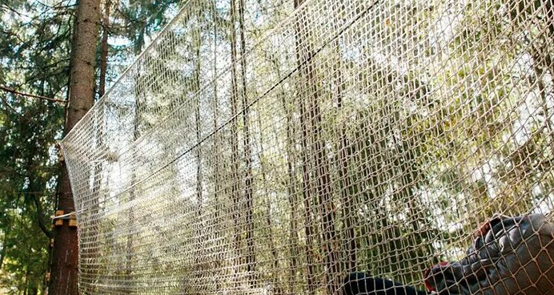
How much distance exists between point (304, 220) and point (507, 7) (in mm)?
911

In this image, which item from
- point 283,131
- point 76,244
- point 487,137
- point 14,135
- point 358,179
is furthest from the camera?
point 14,135

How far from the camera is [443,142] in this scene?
4.86 feet

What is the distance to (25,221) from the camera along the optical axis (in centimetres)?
831

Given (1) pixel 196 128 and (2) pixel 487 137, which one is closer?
(2) pixel 487 137

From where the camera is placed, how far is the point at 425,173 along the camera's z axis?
1540 mm

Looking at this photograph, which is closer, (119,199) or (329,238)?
(329,238)

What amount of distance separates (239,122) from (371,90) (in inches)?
27.5

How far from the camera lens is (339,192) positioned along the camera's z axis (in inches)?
69.1

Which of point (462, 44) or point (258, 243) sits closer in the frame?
point (462, 44)

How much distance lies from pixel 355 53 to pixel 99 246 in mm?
2313

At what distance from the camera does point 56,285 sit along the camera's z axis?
14.4 feet

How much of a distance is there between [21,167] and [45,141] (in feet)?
1.57

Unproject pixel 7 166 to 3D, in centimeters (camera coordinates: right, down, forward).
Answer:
(-368, 26, 729)

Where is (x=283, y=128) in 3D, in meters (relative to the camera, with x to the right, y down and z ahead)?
(0.02, -0.07, 2.08)

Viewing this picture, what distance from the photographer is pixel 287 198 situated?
6.61 ft

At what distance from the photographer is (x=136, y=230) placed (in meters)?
2.95

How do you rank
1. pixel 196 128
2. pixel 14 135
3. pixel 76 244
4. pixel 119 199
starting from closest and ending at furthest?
pixel 196 128 → pixel 119 199 → pixel 76 244 → pixel 14 135

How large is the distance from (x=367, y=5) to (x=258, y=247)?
95 cm

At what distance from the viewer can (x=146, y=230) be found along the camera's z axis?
9.39 ft

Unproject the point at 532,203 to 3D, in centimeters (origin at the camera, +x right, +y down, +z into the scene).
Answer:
(59, 13, 132)

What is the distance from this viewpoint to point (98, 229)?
3445 millimetres

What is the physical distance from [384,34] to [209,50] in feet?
3.33
